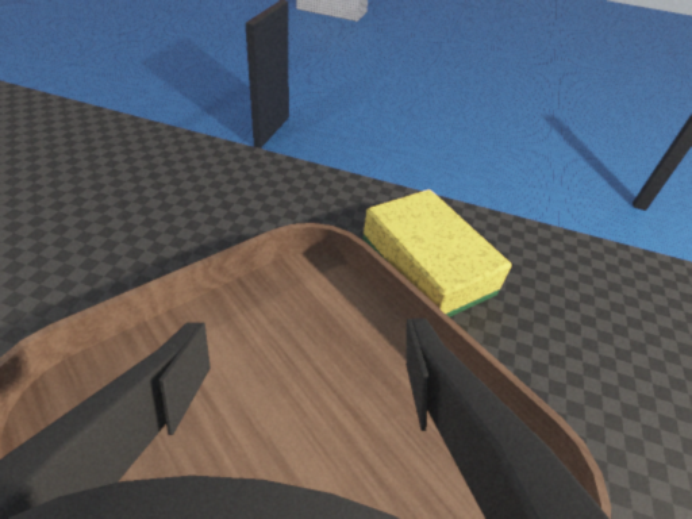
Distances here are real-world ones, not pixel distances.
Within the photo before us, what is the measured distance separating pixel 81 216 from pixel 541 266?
1.106 feet

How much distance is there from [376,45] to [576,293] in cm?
261.8

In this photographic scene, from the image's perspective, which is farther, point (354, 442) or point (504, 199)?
point (504, 199)

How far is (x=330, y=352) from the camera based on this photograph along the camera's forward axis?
265 mm

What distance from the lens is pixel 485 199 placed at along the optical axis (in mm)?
1661

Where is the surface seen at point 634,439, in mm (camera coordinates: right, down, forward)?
(155, 97, 246)

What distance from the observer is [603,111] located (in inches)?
88.69

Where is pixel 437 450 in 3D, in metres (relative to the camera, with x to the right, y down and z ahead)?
(0.046, 0.096, 0.230)

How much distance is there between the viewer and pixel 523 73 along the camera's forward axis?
98.58 inches

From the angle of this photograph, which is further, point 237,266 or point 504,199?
point 504,199

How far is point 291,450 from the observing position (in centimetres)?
22.4

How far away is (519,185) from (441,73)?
0.985 metres

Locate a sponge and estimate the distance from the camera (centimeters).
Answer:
(435, 252), 29.2 centimeters

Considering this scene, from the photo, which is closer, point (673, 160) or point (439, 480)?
point (439, 480)

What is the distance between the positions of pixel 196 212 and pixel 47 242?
99 millimetres

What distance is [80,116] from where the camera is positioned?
16.80 inches

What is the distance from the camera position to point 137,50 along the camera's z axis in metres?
2.306

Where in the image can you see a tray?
(284, 376)

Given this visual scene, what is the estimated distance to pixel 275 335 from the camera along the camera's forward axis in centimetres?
27.0
